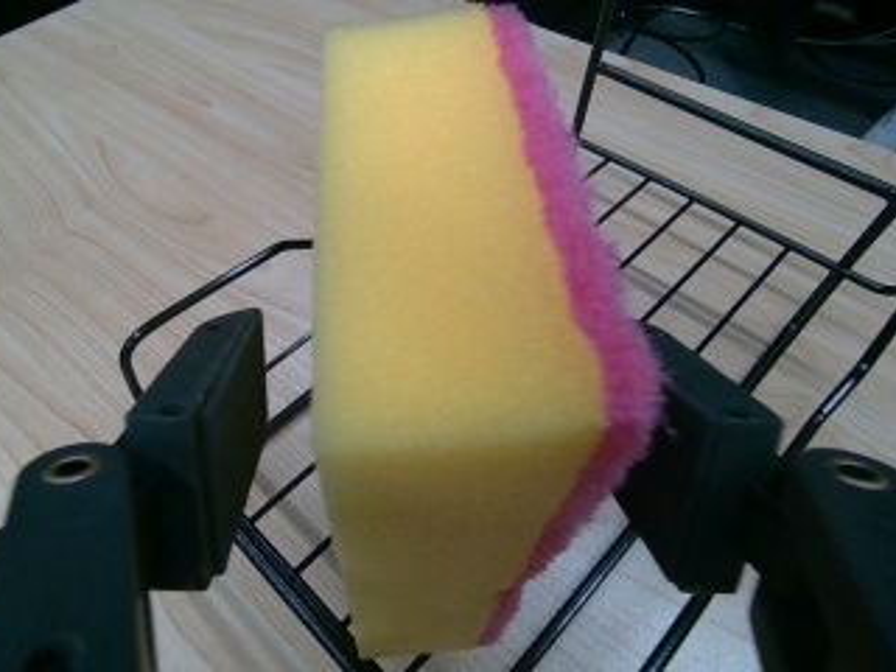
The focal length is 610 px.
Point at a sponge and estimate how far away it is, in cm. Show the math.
Position in the image: (488, 371)
Opposite edges: (315, 353), (621, 300)
Size in the image = √((621 - 315)² + (353 - 300)²) = 311 px
Physical size ≈ 2.8 cm
Depth = focal length × physical size / size in the image = 610 × 2.8 / 311 = 5.5 cm
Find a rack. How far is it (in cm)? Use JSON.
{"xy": [751, 303], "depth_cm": 23.3}
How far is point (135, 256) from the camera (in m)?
0.266
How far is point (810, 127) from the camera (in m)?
0.295
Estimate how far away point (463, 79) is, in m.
0.076
